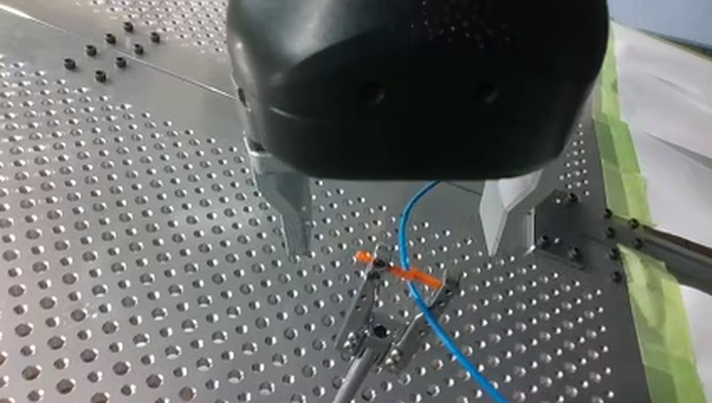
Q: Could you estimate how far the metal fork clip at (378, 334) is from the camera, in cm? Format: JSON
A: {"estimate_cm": 21.3}
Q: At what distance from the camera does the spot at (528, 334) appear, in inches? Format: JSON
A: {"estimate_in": 15.3}
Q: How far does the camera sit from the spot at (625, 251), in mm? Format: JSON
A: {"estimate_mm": 491}
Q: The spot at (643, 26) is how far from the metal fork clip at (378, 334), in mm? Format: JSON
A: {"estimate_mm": 1083}
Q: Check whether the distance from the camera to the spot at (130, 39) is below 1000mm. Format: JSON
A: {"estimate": true}
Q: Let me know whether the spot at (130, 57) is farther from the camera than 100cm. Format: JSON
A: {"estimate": false}
